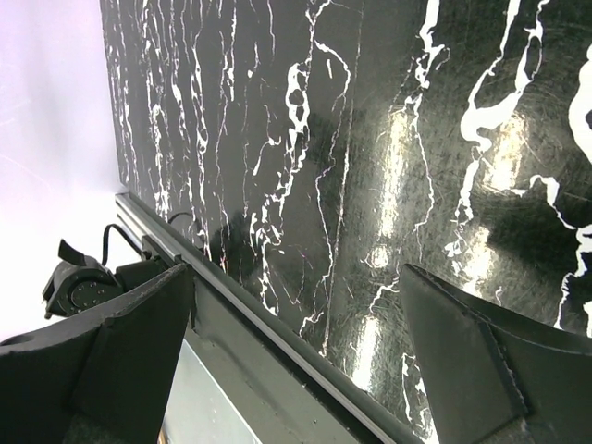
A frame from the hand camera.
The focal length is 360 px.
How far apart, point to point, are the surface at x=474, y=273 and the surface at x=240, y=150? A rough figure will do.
22 cm
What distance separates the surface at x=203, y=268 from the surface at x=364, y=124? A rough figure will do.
30 cm
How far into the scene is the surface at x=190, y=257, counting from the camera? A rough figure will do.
46 cm
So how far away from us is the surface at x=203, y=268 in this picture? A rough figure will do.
43 cm
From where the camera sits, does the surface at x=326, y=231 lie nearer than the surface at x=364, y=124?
no
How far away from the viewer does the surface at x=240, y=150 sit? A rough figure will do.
31 cm
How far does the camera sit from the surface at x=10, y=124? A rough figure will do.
60 cm
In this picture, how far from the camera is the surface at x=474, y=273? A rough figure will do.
17 cm
